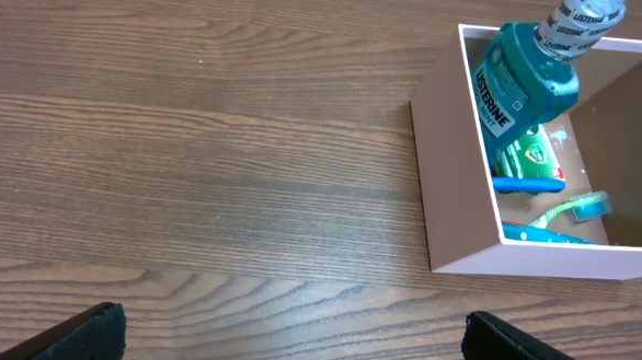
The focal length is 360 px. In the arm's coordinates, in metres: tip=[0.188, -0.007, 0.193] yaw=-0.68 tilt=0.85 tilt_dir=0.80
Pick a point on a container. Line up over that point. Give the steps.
Container: pixel (456, 197)
Where the gripper would land: (265, 337)
Error right in the image ~ 0.142 m
Error up in the image ~ 0.102 m
Image right, in the arm's axes = (cos(yaw), sin(yaw)) = (cos(-0.68), sin(-0.68)) = (0.778, -0.629)
Image up, in the arm's axes = (-sin(yaw), cos(yaw)) = (0.629, 0.778)
Move = error right * image right + error up * image up = 0.142 * (0.778, -0.629) + 0.102 * (0.629, 0.778) = (0.175, -0.010) m
Goal = tip + move = (0.188, -0.007) + (0.175, -0.010) = (0.363, -0.017) m
Distance to move = sqrt(0.175**2 + (-0.010)**2) = 0.175 m
Lined up already (within 0.02 m)? 0.175 >= 0.02, so no
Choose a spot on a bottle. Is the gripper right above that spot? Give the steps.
Bottle: pixel (522, 81)
Where the gripper would land: (265, 337)
Error right in the image ~ 0.167 m
Error up in the image ~ 0.164 m
Image right, in the arm's axes = (cos(yaw), sin(yaw)) = (cos(-0.68), sin(-0.68)) = (0.778, -0.629)
Image up, in the arm's axes = (-sin(yaw), cos(yaw)) = (0.629, 0.778)
Move = error right * image right + error up * image up = 0.167 * (0.778, -0.629) + 0.164 * (0.629, 0.778) = (0.233, 0.023) m
Goal = tip + move = (0.188, -0.007) + (0.233, 0.023) = (0.421, 0.016) m
Distance to move = sqrt(0.233**2 + 0.023**2) = 0.234 m
Lined up (within 0.02 m)? 0.234 >= 0.02, so no
